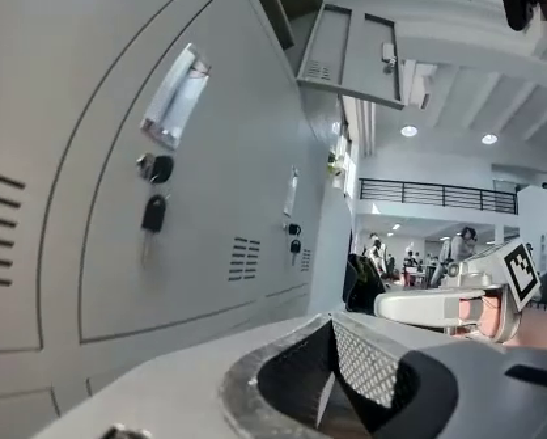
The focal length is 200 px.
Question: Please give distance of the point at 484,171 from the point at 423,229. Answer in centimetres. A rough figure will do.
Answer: 318 centimetres

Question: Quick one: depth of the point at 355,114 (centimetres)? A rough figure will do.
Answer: 473 centimetres

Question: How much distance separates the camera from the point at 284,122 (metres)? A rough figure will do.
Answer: 0.38 metres

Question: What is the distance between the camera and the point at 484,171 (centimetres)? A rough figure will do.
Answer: 426 centimetres

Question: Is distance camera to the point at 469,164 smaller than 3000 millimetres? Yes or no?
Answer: No

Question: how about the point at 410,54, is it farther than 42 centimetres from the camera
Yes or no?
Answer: Yes

